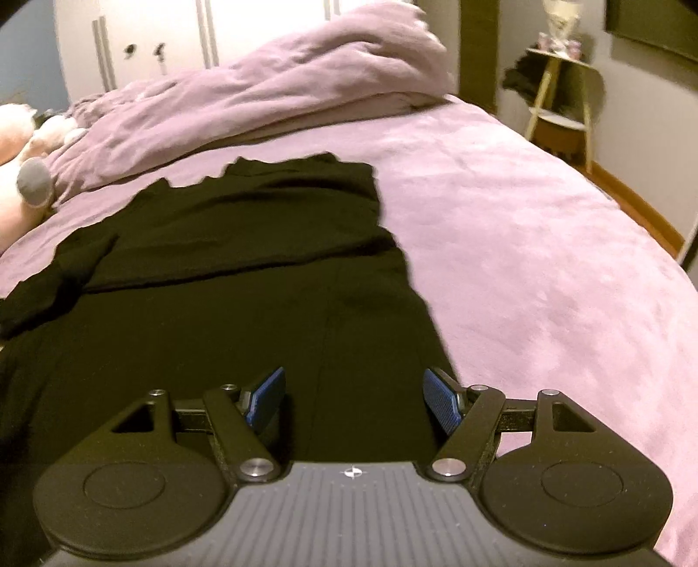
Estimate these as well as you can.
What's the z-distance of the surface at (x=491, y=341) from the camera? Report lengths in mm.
176 mm
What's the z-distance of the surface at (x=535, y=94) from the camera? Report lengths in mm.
1479 mm
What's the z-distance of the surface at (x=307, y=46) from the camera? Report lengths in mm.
528 mm
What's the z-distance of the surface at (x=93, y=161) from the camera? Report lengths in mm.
501 mm
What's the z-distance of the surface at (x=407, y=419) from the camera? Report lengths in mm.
147 mm
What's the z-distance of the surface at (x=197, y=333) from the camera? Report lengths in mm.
198 mm
